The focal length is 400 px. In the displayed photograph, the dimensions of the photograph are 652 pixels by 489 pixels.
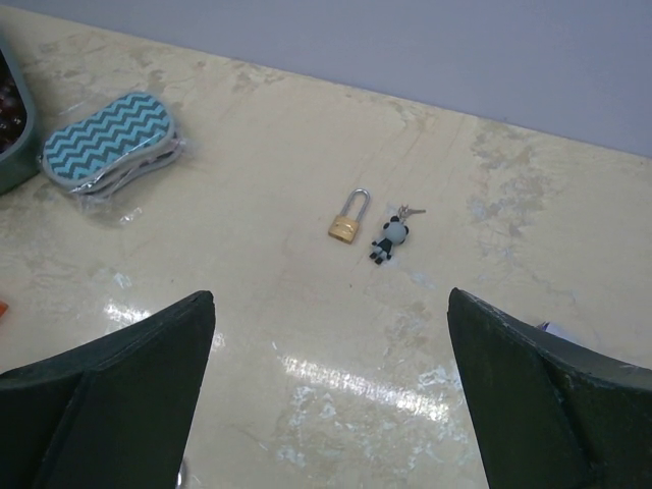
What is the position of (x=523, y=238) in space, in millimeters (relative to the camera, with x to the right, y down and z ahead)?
(233, -15, 491)

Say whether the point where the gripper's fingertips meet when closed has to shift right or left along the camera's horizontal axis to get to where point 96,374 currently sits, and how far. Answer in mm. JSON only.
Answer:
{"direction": "left", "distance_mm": 44}

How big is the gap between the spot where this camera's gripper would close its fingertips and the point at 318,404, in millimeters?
298

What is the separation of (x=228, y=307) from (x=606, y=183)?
50.9 centimetres

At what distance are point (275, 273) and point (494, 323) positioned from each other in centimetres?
37.4

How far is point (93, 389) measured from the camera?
75mm

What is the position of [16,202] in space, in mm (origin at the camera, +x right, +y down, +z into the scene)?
(-391, -60, 488)

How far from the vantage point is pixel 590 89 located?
481mm

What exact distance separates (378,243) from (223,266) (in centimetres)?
18.2

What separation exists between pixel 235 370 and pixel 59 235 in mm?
271

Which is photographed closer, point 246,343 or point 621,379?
point 621,379

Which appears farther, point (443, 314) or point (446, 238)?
point (446, 238)

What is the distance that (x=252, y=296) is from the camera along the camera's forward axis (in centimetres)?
45.3

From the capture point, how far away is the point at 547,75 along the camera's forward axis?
0.48 metres

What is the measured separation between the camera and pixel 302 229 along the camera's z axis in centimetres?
48.6

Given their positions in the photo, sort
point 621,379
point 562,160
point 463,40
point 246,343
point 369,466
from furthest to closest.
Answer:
point 562,160 → point 463,40 → point 246,343 → point 369,466 → point 621,379

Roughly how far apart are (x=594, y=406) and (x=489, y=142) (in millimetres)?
538

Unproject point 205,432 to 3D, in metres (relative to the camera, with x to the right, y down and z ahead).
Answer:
(-0.129, 0.182, 0.399)

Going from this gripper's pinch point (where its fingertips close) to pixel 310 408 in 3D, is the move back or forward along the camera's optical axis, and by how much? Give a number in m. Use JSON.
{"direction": "forward", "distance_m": 0.261}

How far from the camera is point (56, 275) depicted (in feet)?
1.49

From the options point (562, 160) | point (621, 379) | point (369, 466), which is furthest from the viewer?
point (562, 160)

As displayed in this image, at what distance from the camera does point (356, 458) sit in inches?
15.51

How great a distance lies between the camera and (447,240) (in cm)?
48.7

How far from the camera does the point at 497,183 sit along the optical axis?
1.705 ft

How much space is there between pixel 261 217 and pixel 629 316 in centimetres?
44.7

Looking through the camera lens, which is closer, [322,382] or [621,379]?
[621,379]

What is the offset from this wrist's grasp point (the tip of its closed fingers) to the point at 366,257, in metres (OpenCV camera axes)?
(0.039, -0.010, 0.326)
